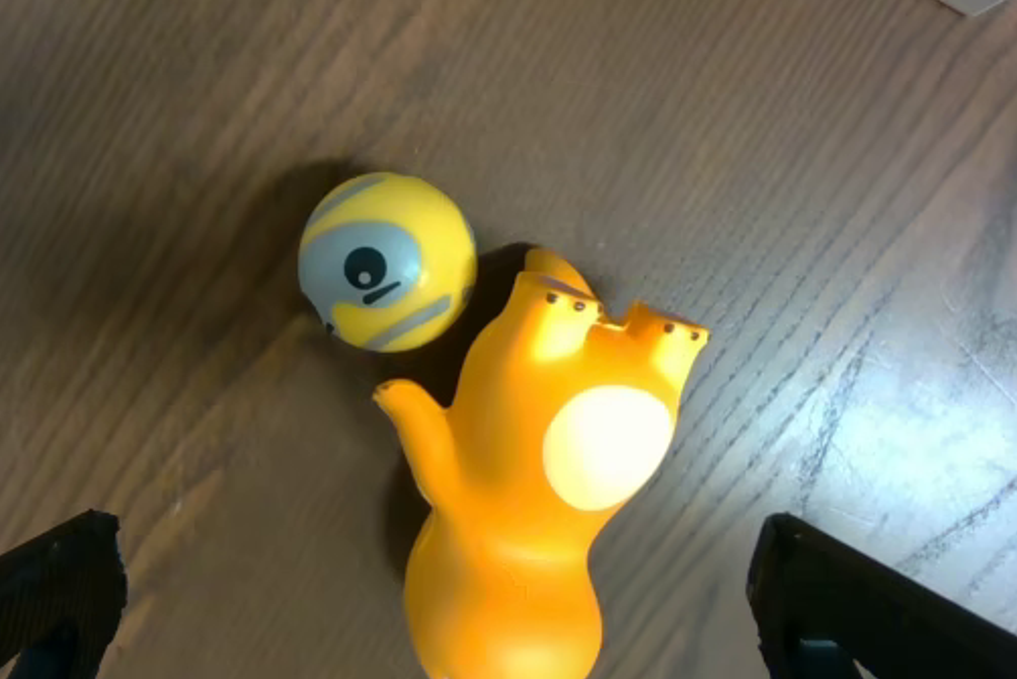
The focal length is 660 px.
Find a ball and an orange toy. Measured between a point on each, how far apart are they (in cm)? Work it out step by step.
Ball: at (387, 244), depth ≈ 19.5 cm
Orange toy: at (531, 459), depth ≈ 18.2 cm
Gap in the image plane ≈ 7.3 cm
Depth gap = 19.5 - 18.2 = 1.3 cm
Straight-line distance = √(gap in the image plane² + depth gap²) = √(7.3² + 1.3²) = 7.4 cm
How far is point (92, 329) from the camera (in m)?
0.268
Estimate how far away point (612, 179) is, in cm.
24.1
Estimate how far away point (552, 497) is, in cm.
18.4
